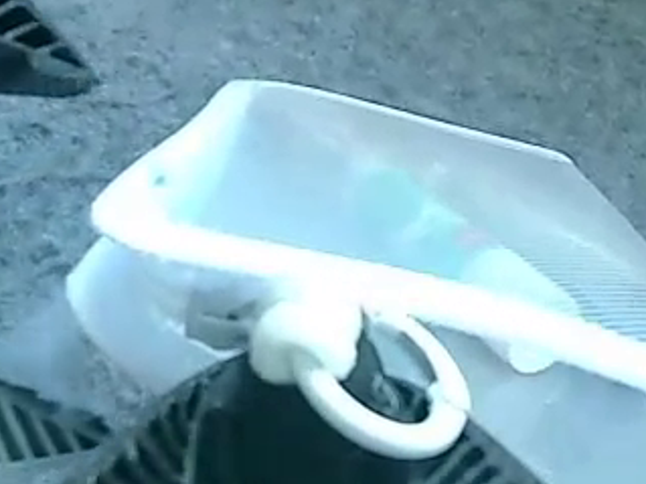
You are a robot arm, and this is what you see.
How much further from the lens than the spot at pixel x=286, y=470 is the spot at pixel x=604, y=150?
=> approx. 24cm
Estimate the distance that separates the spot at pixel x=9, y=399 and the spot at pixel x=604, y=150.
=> approx. 27cm
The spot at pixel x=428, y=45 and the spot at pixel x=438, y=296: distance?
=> approx. 25cm
